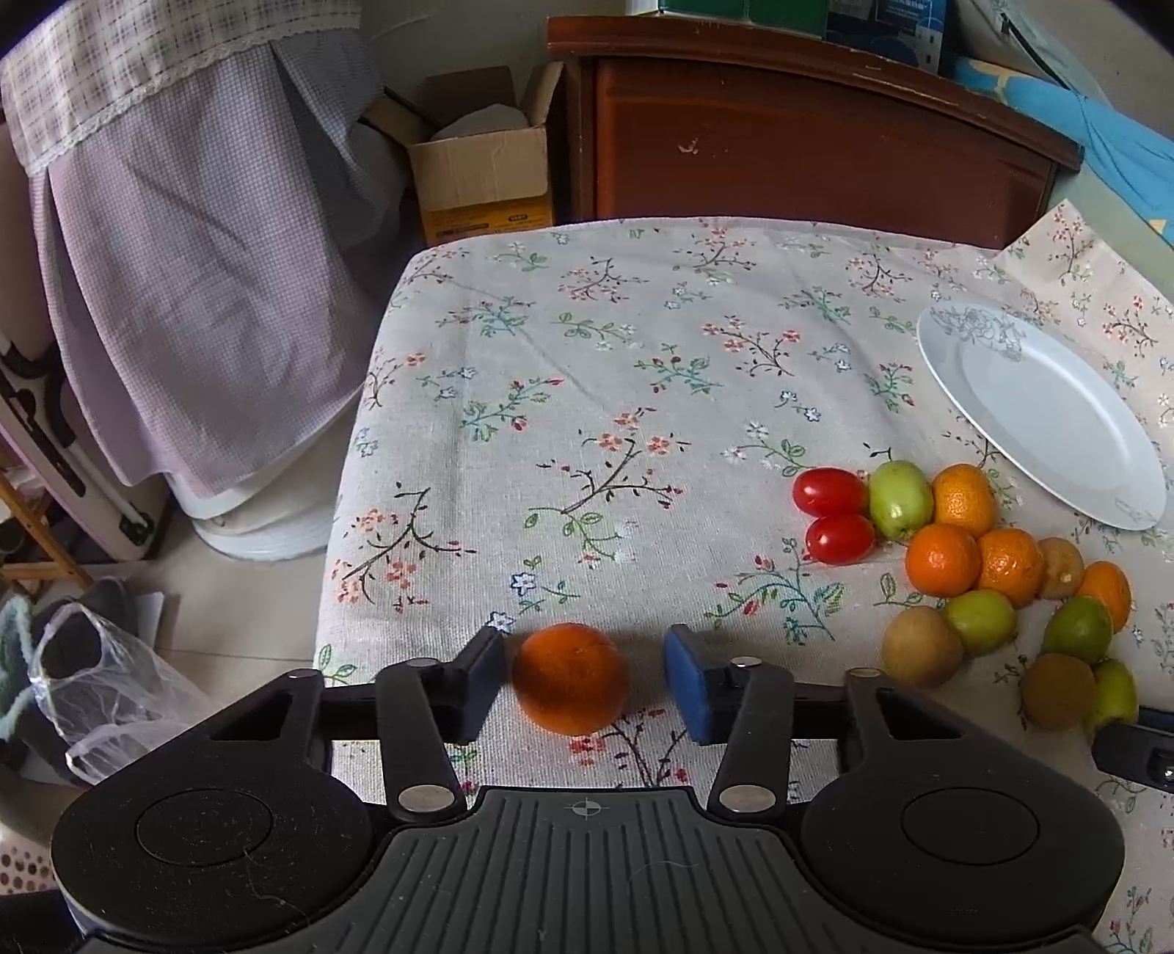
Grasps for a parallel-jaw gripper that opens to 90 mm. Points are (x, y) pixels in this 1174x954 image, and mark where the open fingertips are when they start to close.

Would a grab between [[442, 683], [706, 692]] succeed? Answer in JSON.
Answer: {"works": true}

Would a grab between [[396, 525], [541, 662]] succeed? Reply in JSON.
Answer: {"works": false, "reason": "finger_hits_object"}

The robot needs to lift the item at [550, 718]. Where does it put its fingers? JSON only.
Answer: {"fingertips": [[481, 696], [663, 682]]}

